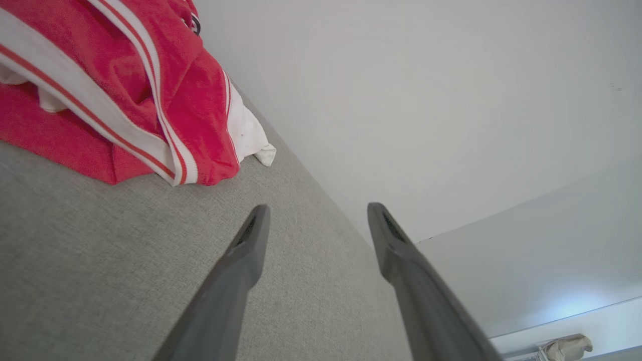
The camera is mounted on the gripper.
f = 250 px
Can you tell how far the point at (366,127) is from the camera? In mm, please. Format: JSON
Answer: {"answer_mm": 593}
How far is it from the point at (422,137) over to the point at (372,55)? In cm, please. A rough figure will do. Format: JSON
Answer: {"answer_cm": 24}
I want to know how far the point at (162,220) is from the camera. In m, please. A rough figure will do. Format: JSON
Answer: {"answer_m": 0.18}
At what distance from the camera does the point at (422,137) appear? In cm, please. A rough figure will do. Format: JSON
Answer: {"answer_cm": 61}
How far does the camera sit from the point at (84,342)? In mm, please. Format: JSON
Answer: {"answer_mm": 122}
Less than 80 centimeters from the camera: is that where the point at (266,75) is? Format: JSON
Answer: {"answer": true}
